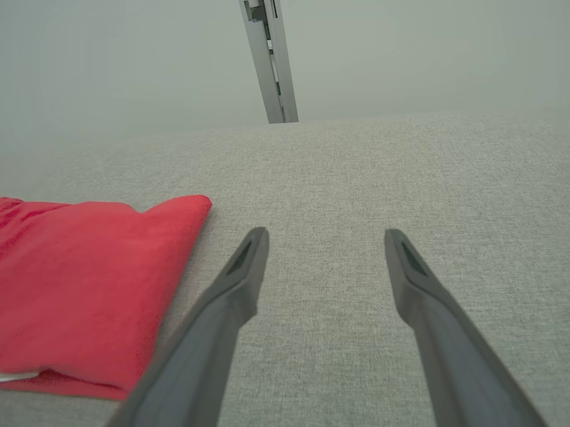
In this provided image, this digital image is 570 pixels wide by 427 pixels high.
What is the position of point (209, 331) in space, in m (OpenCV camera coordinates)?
(-0.017, 0.027, 0.070)

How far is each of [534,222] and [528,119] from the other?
0.664ft

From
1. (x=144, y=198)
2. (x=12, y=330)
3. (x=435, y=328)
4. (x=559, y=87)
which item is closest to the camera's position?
(x=435, y=328)

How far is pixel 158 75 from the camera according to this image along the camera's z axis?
2.304ft

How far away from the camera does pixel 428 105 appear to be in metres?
0.63

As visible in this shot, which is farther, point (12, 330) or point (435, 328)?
point (12, 330)

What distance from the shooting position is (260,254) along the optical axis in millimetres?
97

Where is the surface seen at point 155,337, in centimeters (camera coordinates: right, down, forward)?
(-7.5, 7.2, 17.7)

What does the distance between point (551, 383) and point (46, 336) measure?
0.883 ft

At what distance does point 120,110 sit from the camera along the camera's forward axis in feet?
2.55

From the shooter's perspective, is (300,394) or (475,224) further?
(475,224)

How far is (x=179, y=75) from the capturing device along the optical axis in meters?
0.69

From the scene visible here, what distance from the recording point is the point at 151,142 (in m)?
0.45

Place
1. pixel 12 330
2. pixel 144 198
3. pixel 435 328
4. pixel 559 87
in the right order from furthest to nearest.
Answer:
pixel 559 87
pixel 144 198
pixel 12 330
pixel 435 328

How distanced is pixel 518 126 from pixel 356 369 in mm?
333

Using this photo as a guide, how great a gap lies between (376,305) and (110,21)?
787 millimetres

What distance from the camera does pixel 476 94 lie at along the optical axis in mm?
601

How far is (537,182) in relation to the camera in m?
0.22

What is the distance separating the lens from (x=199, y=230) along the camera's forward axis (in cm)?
25.3

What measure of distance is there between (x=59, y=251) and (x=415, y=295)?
0.23m

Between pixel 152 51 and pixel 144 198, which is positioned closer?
pixel 144 198

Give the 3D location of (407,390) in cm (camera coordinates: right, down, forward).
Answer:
(6.0, 8.8, 13.8)

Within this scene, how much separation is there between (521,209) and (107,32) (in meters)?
0.83
